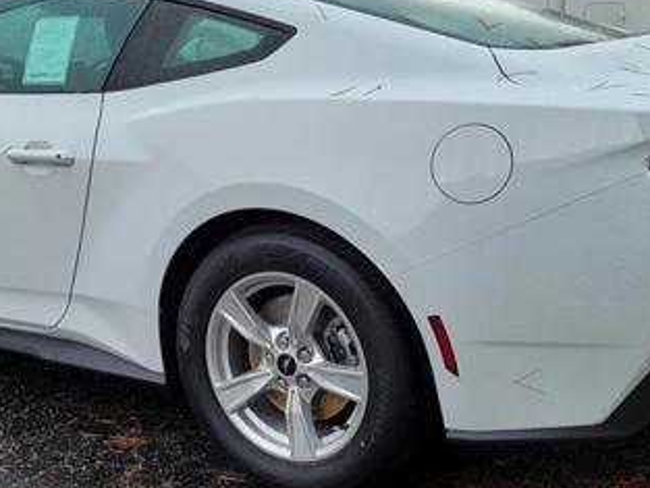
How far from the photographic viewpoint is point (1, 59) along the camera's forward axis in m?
3.41

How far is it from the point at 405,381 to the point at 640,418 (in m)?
0.56

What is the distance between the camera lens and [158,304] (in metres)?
2.98

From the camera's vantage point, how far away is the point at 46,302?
323 centimetres

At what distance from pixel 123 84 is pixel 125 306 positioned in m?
0.67

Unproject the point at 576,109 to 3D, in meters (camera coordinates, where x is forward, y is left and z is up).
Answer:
(2.39, -0.57, 0.31)

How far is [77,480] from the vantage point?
119 inches

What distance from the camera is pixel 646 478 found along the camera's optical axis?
119 inches

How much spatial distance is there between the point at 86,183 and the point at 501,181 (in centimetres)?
129

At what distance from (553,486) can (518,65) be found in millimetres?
1211

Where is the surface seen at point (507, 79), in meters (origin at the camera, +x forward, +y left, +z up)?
(2.54, -0.44, 0.40)

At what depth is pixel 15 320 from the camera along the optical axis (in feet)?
10.9

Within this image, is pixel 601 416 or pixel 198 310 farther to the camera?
pixel 198 310

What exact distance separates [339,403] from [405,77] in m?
0.90

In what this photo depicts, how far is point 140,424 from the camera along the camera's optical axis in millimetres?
3438

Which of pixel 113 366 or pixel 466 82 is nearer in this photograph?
pixel 466 82

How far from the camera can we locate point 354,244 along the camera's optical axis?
2.59 meters

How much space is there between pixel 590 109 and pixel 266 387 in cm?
117

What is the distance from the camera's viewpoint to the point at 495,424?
100 inches

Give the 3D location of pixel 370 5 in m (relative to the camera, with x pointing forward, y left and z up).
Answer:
(2.96, -0.13, 0.69)
